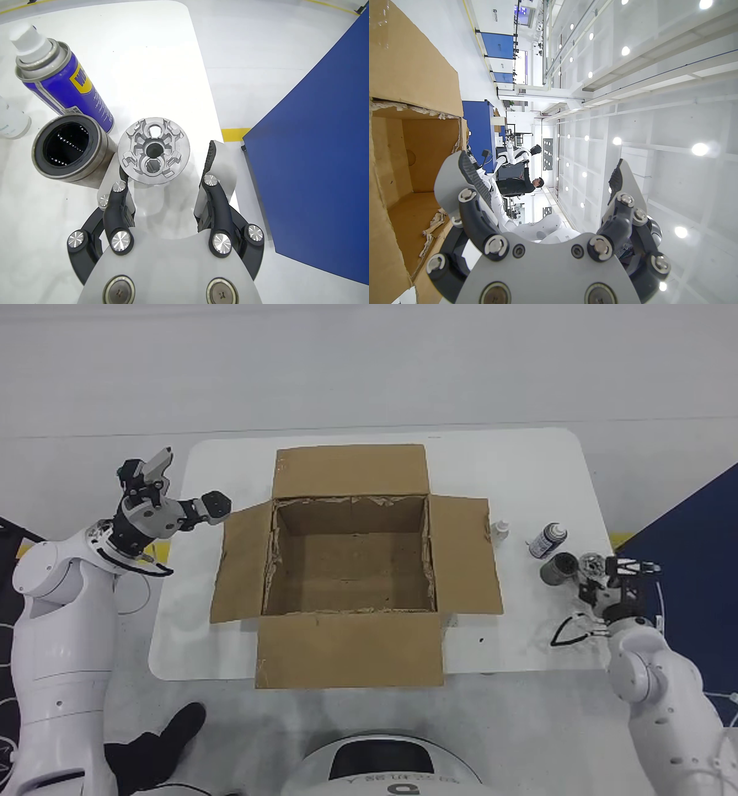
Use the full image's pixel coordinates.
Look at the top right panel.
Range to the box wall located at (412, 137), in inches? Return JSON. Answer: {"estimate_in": 14}
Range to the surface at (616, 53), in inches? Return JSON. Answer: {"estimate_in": 217}
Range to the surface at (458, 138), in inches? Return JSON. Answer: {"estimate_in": 16}
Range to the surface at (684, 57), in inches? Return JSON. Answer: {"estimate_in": 159}
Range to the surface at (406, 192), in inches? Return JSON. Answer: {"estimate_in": 14}
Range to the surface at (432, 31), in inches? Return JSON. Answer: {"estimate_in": 61}
